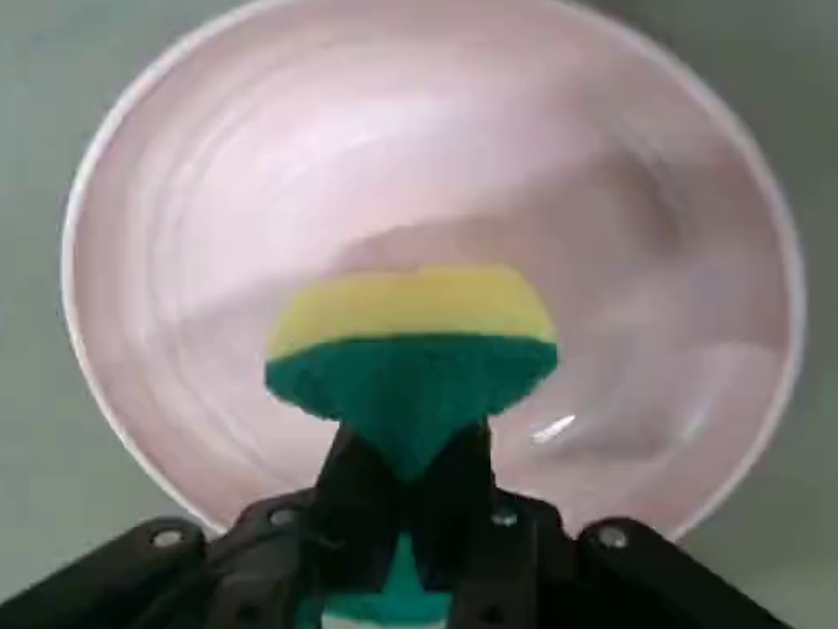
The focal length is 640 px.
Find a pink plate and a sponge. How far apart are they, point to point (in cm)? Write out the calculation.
Pink plate: pixel (190, 139), depth ≈ 17.0 cm
Sponge: pixel (410, 353), depth ≈ 13.4 cm
Gap across the image ≈ 8.0 cm
Depth gap = 17.0 - 13.4 = 3.6 cm
Distance = √(gap across the image² + depth gap²) = √(8.0² + 3.6²) = 8.8 cm
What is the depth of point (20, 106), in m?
0.177
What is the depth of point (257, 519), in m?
0.104
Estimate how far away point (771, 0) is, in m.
0.151
